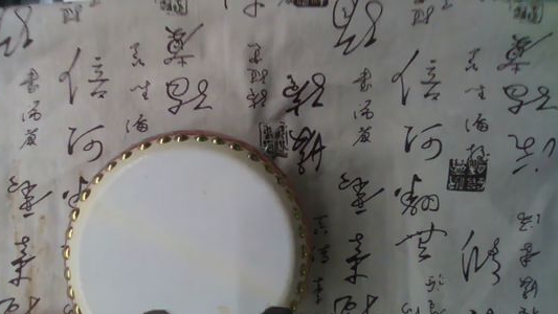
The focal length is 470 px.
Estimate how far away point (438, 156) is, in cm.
41.9
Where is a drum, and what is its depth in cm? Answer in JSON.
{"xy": [186, 245], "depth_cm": 30.6}
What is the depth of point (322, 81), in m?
0.422
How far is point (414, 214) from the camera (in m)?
0.421
